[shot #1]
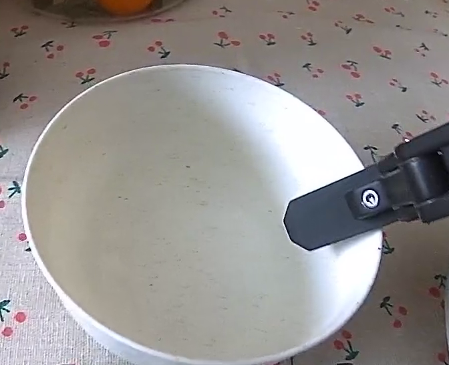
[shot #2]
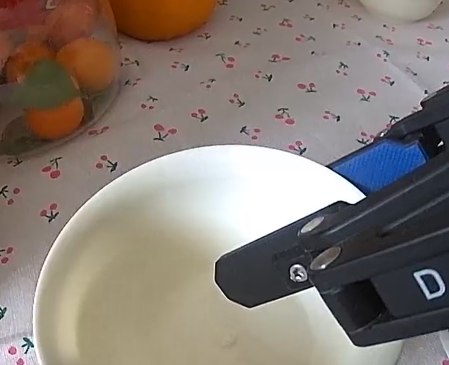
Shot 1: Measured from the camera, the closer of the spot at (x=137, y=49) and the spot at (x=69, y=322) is the spot at (x=69, y=322).
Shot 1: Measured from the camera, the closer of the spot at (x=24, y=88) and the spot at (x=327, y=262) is the spot at (x=327, y=262).
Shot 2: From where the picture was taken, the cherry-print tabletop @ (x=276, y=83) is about 35 cm away.
